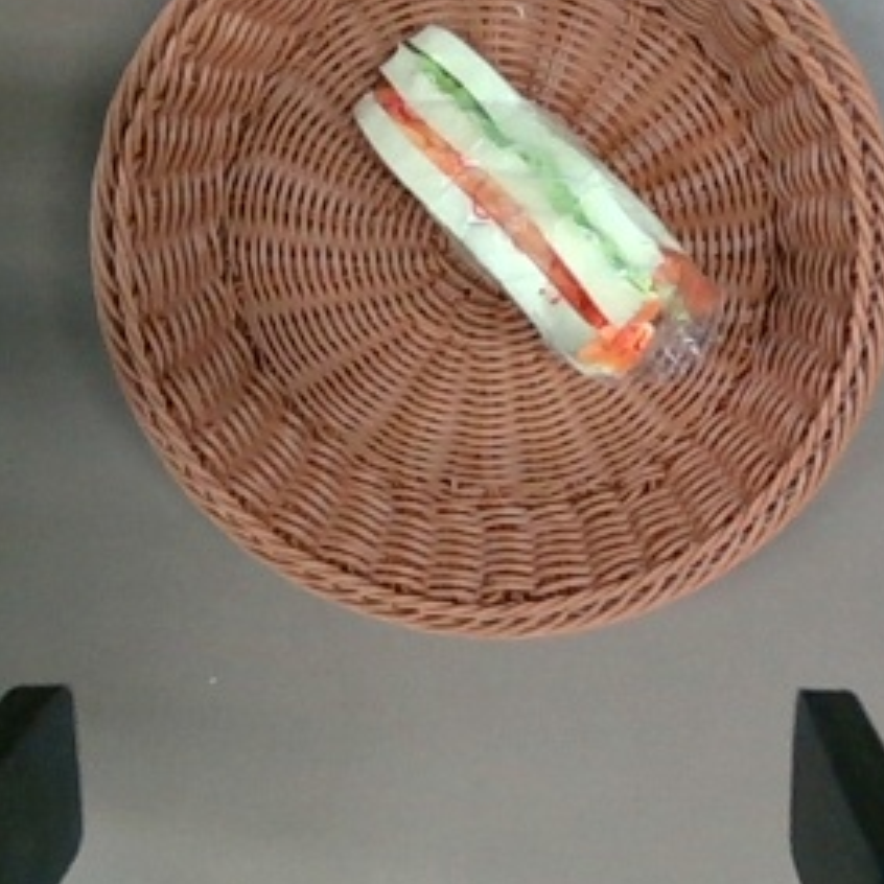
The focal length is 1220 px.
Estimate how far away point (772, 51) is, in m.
0.42
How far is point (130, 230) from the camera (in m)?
0.45
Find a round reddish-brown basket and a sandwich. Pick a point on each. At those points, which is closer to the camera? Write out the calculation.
Round reddish-brown basket: pixel (277, 396), depth ≈ 50.1 cm
Sandwich: pixel (534, 202), depth ≈ 39.0 cm
Depths: 39.0 < 50.1
Answer: sandwich
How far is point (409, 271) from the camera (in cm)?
48.3
